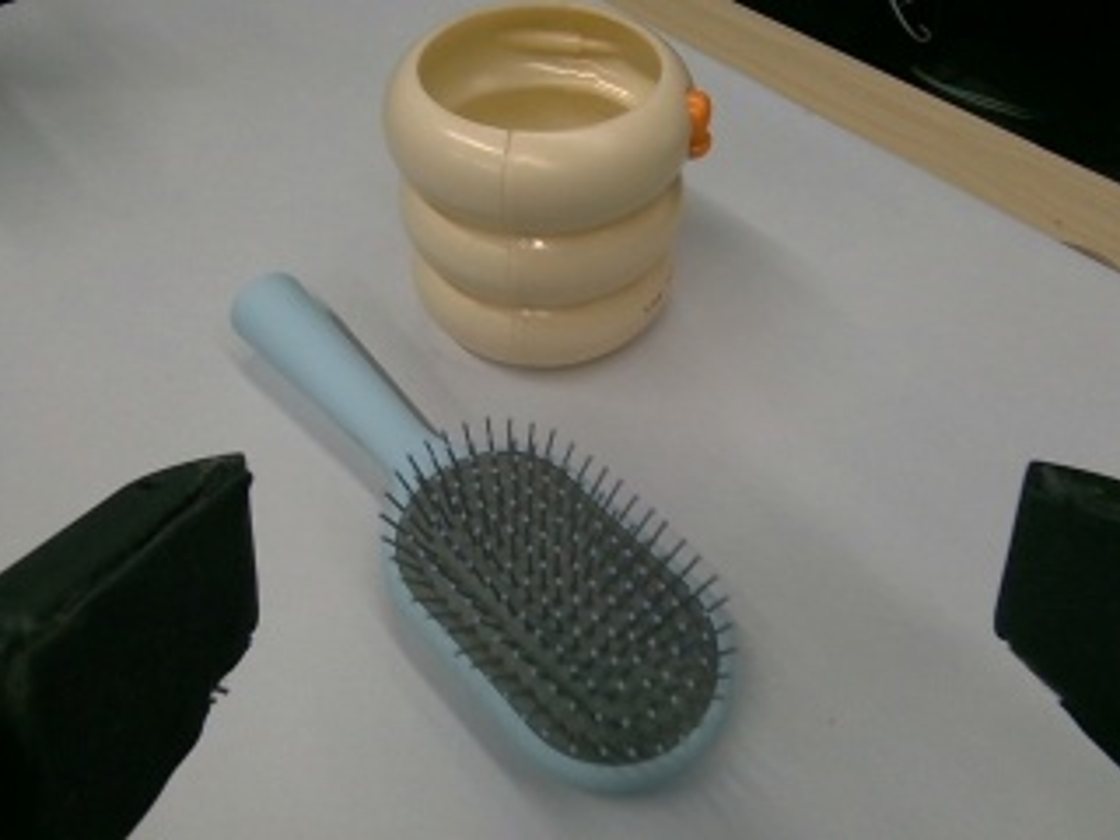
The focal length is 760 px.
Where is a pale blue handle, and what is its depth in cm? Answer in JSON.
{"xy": [288, 323], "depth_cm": 27.3}
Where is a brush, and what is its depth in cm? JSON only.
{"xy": [547, 582], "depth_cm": 21.9}
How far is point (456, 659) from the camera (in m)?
0.217
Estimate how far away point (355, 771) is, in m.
0.214
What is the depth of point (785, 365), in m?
0.297
